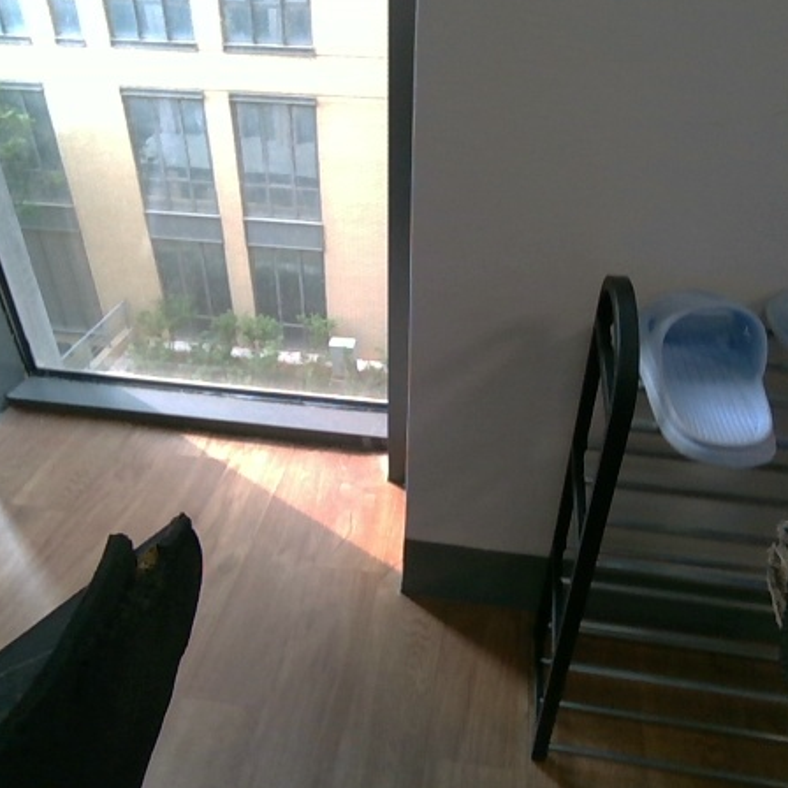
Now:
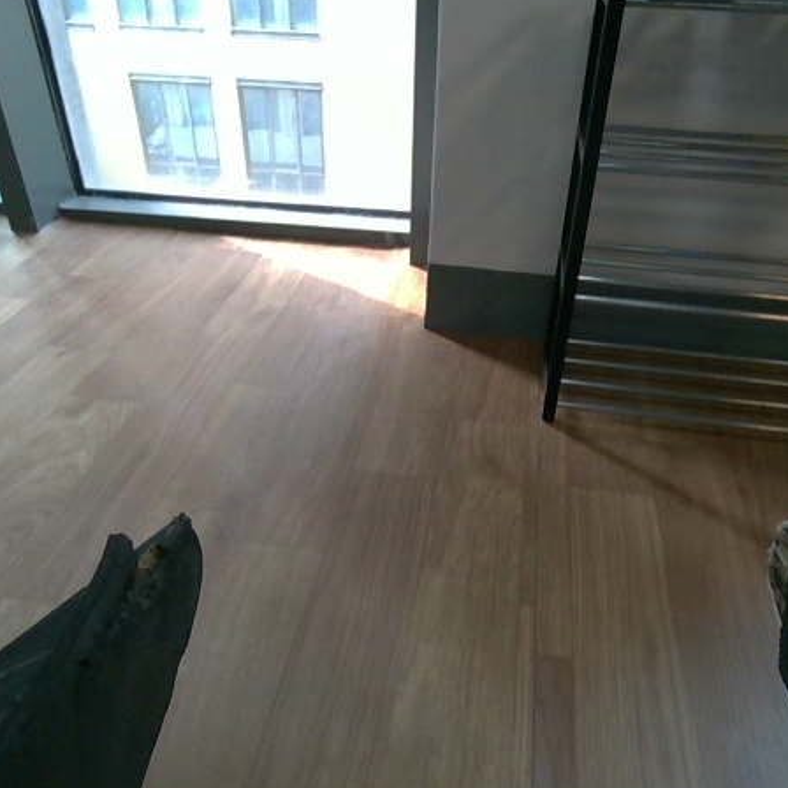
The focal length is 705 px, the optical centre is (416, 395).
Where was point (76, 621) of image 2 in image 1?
on the gripper
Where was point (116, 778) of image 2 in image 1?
on the gripper
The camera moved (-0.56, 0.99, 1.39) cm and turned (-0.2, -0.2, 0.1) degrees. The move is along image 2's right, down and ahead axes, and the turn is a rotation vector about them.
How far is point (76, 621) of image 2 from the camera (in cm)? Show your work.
Match in image 1: it moves with the camera, so can't triangulate
Depth ≈ 7.4 cm
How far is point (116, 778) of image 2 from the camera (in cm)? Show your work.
Match in image 1: it moves with the camera, so can't triangulate
Depth ≈ 7.8 cm
